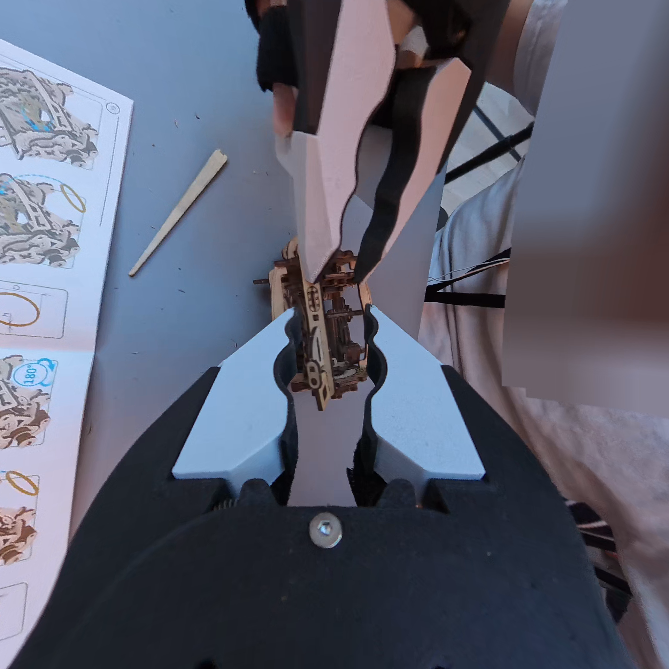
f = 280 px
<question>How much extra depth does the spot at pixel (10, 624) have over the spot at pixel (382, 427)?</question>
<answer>0.061 m</answer>
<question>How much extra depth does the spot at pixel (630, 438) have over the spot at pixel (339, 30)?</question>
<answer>0.103 m</answer>
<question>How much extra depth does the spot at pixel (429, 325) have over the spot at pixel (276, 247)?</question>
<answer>0.124 m</answer>
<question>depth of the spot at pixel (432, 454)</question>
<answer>0.067 m</answer>
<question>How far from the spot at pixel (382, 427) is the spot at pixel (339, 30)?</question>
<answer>0.116 m</answer>
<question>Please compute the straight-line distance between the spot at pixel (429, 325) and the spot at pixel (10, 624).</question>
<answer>0.371 m</answer>
